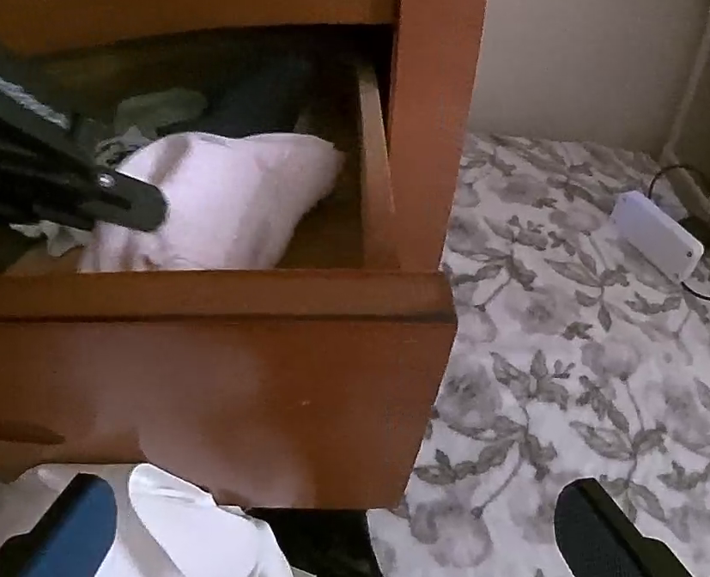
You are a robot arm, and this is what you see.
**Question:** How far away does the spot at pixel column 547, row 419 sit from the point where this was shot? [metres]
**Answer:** 0.404 meters

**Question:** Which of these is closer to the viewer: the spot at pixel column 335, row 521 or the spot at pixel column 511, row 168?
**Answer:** the spot at pixel column 335, row 521

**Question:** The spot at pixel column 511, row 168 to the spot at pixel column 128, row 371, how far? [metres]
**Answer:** 0.578 meters

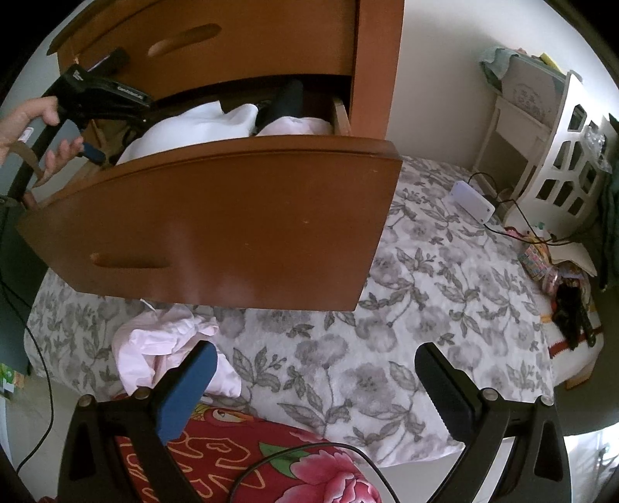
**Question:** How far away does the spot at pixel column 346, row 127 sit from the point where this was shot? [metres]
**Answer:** 0.176 meters

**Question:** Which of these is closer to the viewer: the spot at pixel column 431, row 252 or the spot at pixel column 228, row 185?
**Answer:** the spot at pixel column 228, row 185

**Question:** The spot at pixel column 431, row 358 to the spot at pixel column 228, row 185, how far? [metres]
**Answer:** 0.119 meters

